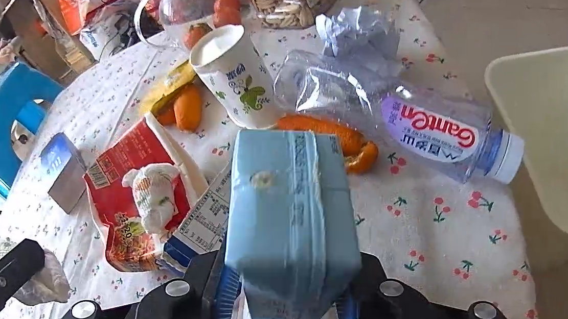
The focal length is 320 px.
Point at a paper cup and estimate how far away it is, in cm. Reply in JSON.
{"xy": [225, 57], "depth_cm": 22.5}
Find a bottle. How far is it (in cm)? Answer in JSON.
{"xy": [449, 133], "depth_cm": 15.9}
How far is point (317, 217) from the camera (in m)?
0.073
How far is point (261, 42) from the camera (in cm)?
35.0
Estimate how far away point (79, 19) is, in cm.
135.6
